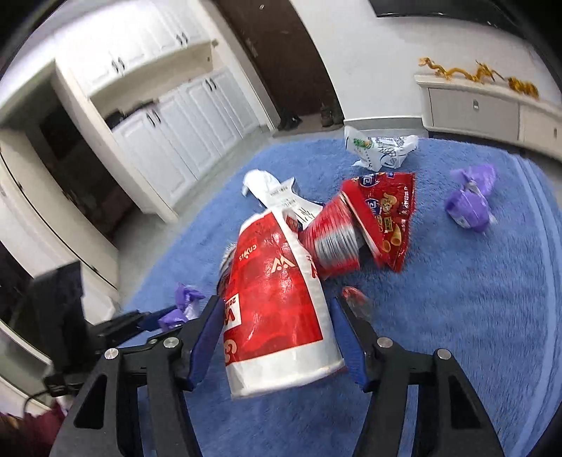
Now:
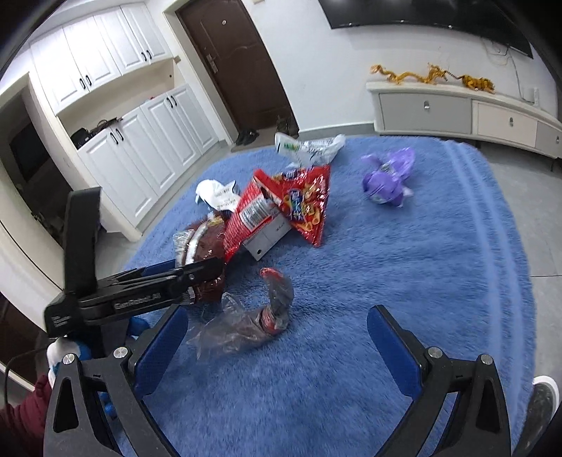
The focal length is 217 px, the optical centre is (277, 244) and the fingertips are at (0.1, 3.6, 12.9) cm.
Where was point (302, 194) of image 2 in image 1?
[380, 205]
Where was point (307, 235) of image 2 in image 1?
[386, 256]
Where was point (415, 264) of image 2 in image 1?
[493, 306]
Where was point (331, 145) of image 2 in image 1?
[404, 146]
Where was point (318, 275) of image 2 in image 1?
[395, 308]
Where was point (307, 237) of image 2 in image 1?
[386, 260]
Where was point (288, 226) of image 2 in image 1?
[361, 242]
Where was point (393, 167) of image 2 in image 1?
[477, 186]
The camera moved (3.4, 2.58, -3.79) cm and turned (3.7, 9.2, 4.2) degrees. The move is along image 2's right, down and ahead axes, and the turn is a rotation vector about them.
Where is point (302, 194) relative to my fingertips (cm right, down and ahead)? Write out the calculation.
Same point in image 1: (380, 205)
Lens distortion: too large to triangulate
Estimated depth ≈ 21.5 cm
Right of the camera ≈ 2.6 cm
Down from the camera ≈ -5.1 cm
From the fingertips = (right, down, depth) − fingertips = (2.6, -5.1, 21.5) − (0.1, 3.6, 12.9) = (2.5, -8.7, 8.6) cm
Would the fingertips close on that exact spot? no
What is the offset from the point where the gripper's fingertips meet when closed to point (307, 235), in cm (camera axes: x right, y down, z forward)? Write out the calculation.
Same point in image 1: (386, 256)
Lens distortion: too large to triangulate
Estimated depth ≈ 21.5 cm
Right of the camera ≈ 3.1 cm
Down from the camera ≈ -1.0 cm
From the fingertips = (right, down, depth) − fingertips = (3.1, -1.0, 21.5) − (0.1, 3.6, 12.9) = (3.0, -4.6, 8.6) cm
Would the fingertips close on that exact spot? no
